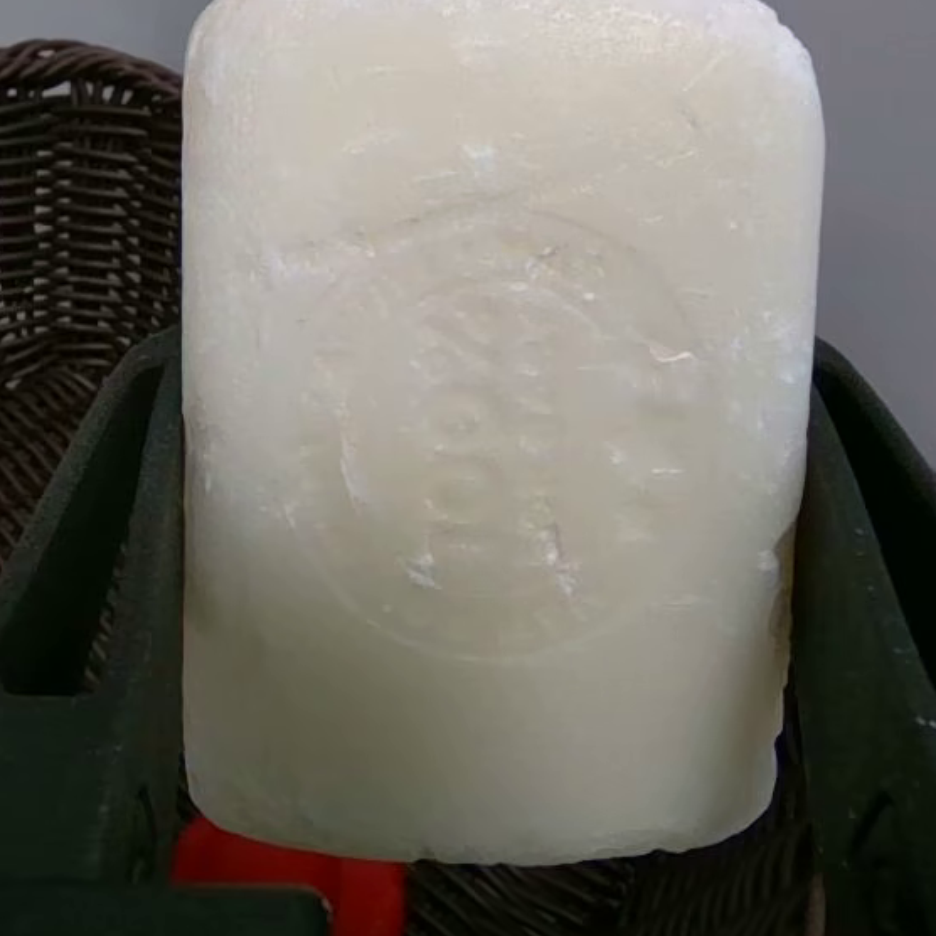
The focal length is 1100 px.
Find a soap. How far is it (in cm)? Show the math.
Pixel: (505, 159)
Endpoints: (183, 410), (804, 415)
Size in pixels = sqrt((804 - 183)**2 + (415 - 410)**2) = 621 px
Real size ~ 6.2 cm
Distance from the camera = focal length * real size / size in pixels = 1100 * 6.2 / 621 = 11.0 cm
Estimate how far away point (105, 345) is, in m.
0.39
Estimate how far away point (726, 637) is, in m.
0.11
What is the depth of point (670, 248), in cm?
10.4
